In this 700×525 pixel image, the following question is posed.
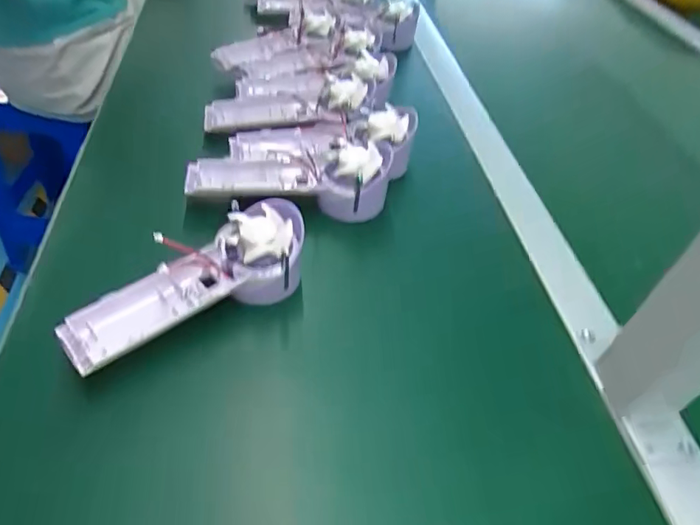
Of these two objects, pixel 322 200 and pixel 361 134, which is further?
pixel 361 134

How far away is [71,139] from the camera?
99.0 cm

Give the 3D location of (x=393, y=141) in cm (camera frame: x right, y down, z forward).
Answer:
(3.8, -10.9, 45.9)

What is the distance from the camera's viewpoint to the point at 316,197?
0.430 metres

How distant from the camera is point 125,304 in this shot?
0.326 metres

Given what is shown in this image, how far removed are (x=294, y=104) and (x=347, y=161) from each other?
0.422 feet

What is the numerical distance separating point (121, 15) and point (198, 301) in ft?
2.567

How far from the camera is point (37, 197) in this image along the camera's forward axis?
129.8 cm

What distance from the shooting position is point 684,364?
11.99 inches

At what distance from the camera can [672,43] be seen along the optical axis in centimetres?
120.7

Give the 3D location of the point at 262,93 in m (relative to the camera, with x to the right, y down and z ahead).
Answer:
(-0.094, -0.180, 0.536)

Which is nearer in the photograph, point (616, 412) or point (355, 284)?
point (616, 412)

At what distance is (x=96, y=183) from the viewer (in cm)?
146.5

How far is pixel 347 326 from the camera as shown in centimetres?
51.2

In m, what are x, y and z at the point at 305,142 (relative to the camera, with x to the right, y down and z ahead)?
(-0.041, -0.109, 0.460)

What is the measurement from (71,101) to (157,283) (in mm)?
740

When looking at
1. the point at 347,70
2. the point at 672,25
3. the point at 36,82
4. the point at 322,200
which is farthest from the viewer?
the point at 672,25

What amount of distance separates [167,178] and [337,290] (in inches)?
46.20

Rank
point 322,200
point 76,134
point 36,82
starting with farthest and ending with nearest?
point 76,134, point 36,82, point 322,200

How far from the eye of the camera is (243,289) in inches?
13.84

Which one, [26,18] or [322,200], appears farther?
[26,18]

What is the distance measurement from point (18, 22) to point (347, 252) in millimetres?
713

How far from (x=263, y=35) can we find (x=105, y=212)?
1054mm
